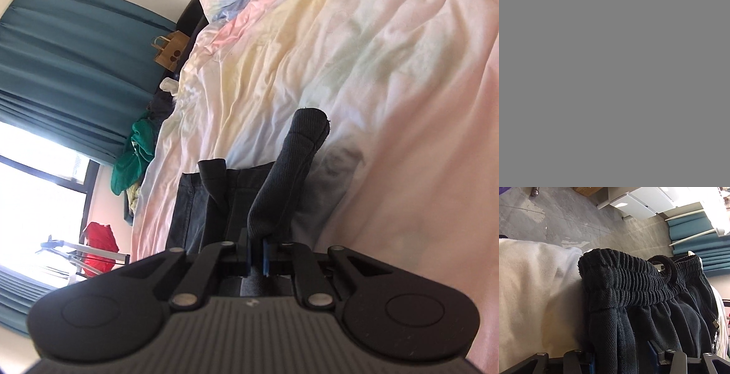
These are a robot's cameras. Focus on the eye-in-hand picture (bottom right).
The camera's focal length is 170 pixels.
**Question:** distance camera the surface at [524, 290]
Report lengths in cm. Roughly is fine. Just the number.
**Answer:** 13

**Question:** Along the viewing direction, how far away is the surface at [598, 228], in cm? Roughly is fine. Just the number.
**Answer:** 115

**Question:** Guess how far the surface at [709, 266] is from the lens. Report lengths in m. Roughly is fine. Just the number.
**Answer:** 1.71

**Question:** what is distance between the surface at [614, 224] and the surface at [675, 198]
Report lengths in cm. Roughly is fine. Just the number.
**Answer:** 50

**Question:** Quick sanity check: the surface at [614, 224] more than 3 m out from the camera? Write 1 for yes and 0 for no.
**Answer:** 0

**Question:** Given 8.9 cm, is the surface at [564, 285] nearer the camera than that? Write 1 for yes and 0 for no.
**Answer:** 0

